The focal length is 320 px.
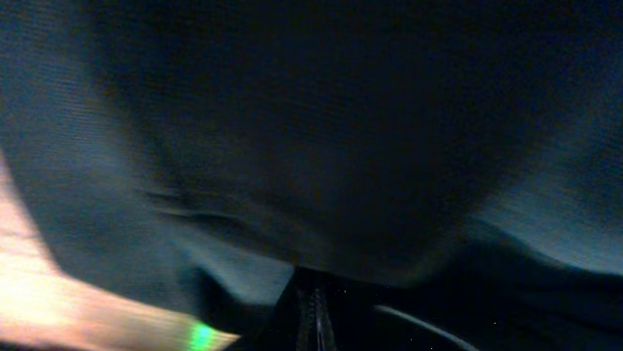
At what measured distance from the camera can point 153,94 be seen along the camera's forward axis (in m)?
0.089

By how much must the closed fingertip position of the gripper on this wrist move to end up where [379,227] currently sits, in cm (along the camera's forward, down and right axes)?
(0.6, -1.7, 2.2)

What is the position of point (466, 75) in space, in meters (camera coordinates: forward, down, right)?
(0.075, -0.024, 0.037)

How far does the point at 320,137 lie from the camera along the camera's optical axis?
8.7 cm

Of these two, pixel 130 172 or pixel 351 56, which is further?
pixel 130 172

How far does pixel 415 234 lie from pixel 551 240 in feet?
0.133

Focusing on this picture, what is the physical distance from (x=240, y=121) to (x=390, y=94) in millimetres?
41

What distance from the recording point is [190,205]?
10.7 centimetres

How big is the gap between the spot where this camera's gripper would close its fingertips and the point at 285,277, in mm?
24

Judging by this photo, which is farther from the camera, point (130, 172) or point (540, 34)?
point (130, 172)

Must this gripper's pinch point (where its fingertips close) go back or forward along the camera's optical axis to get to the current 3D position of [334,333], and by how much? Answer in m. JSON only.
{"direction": "back", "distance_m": 0.034}

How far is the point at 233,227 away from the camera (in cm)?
10.9

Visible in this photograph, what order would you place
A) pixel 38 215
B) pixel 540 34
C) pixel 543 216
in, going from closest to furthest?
pixel 540 34, pixel 543 216, pixel 38 215

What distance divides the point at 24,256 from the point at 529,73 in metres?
0.211

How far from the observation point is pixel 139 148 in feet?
0.323

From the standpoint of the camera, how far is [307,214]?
0.101 meters

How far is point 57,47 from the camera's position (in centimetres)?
8.4

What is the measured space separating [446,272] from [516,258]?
0.022 m

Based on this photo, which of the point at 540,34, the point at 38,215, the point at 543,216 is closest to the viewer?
the point at 540,34

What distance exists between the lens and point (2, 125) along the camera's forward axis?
0.325 ft

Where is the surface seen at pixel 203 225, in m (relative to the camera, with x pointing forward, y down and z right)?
(0.110, 0.017, -0.038)

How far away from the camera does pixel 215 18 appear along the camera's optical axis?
0.076m

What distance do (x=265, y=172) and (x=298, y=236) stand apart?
0.026 metres

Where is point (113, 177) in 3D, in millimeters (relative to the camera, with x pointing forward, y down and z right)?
(105, 1, -67)

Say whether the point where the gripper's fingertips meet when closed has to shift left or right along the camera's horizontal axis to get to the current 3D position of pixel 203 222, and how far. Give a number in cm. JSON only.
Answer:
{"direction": "left", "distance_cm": 3.7}

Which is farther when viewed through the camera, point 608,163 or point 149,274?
point 149,274
